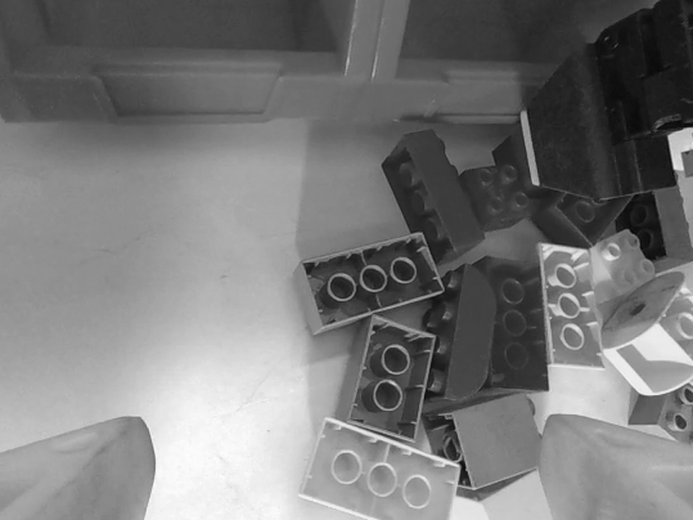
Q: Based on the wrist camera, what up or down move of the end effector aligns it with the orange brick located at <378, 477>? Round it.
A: That's 4 inches down, gripper frame.
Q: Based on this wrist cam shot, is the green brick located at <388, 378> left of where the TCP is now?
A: Nope.
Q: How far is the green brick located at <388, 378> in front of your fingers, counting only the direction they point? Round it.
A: Roughly 4 inches ahead of the tips.
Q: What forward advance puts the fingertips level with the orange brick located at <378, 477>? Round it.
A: 3 inches forward.
